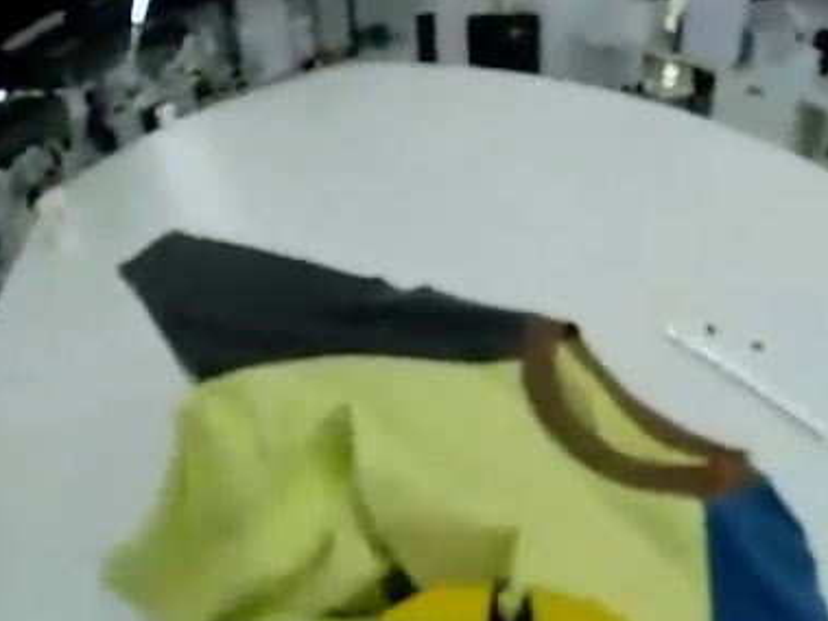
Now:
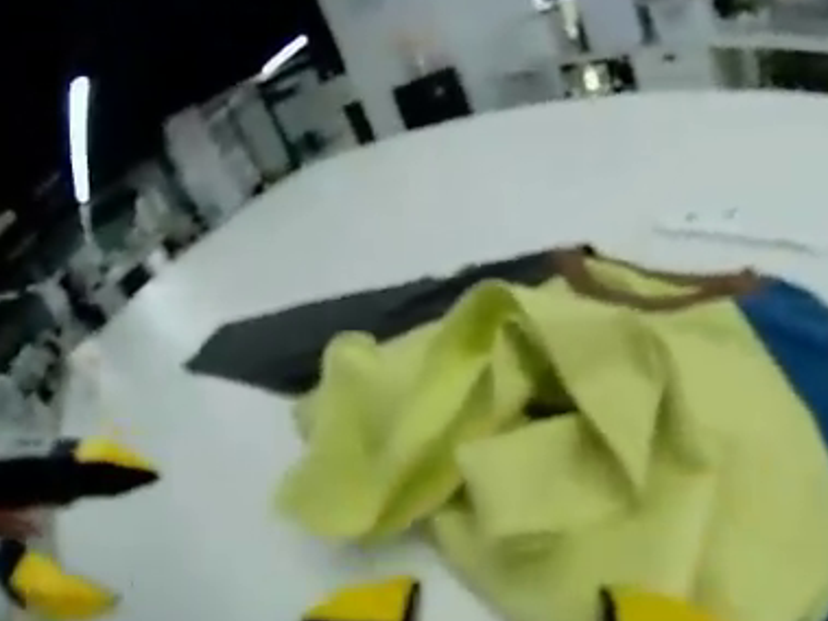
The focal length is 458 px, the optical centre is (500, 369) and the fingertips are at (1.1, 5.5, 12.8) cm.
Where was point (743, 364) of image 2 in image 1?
[684, 597]
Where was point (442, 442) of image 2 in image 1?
[280, 585]
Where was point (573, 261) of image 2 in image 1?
[546, 343]
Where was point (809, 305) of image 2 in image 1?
[786, 537]
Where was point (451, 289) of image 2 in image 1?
[392, 318]
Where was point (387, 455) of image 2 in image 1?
[230, 560]
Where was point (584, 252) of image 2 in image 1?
[565, 333]
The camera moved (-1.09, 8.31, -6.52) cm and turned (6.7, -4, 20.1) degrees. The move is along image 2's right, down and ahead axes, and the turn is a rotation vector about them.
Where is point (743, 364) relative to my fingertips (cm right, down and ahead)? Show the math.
Match in image 1: (684, 597)
Lens distortion: too large to triangulate
Estimated depth ≈ 20.9 cm
Right of the camera ≈ 12.3 cm
Down from the camera ≈ -0.3 cm
Offset = (right, down, depth) - fingertips = (12.3, -0.3, 20.9) - (1.1, 5.5, 12.8) = (11.2, -5.8, 8.1) cm
If I closed now, would that point be between the fingertips? no
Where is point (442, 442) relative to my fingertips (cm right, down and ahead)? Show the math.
Match in image 1: (280, 585)
Lens distortion: too large to triangulate
Estimated depth ≈ 19.2 cm
Right of the camera = (x - centre x) * depth / focal length = (442 - 500) * 19.2 / 458 = -2.4 cm
Down from the camera = (y - centre y) * depth / focal length = (442 - 369) * 19.2 / 458 = 3.1 cm
Offset = (right, down, depth) - fingertips = (-2.4, 3.1, 19.2) - (1.1, 5.5, 12.8) = (-3.5, -2.4, 6.4) cm
If I closed now, would that point be between the fingertips? no
